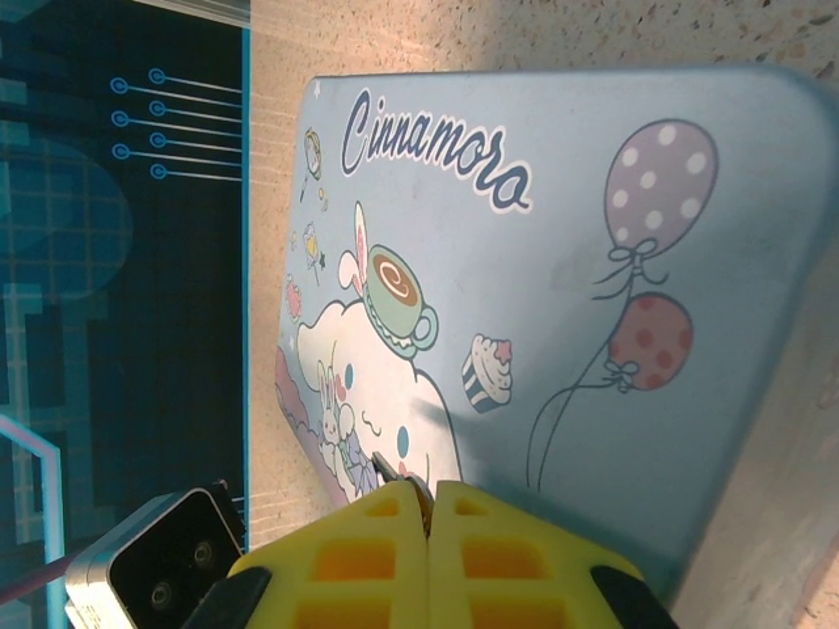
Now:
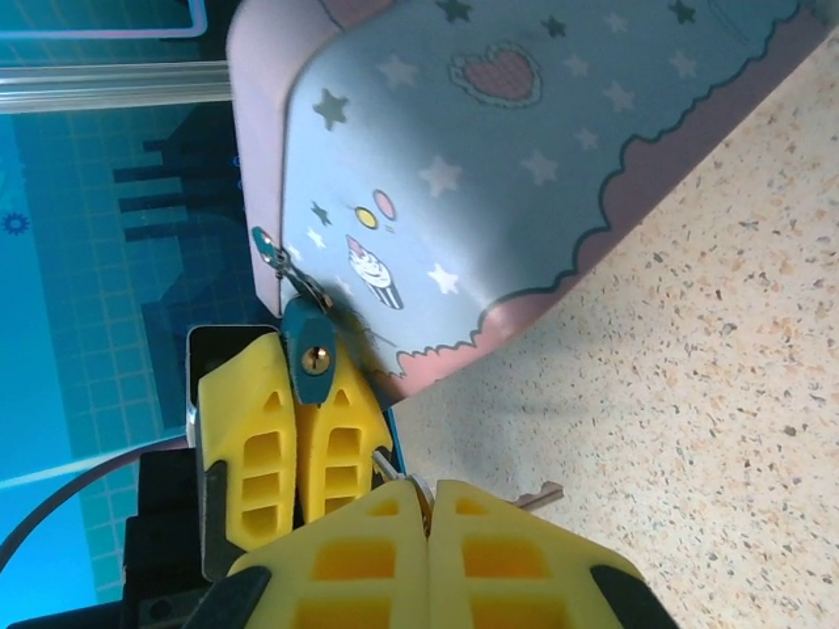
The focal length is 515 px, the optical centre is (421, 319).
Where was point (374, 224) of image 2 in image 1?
moved
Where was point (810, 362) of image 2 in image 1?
out of view
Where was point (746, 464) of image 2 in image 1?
out of view
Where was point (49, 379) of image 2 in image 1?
out of view
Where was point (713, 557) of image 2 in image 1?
out of view
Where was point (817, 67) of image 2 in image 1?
out of view
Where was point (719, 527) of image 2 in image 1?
out of view
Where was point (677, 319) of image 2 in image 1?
out of view
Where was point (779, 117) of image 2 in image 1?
out of view
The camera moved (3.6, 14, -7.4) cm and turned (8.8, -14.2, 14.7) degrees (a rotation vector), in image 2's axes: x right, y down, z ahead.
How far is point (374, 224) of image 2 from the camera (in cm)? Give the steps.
Same point in image 1: it moved, so can't triangulate
Depth by eye ≈ 8.8 cm
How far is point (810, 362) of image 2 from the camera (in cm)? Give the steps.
Same point in image 1: out of view, so can't triangulate
Depth by eye ≈ 14.9 cm
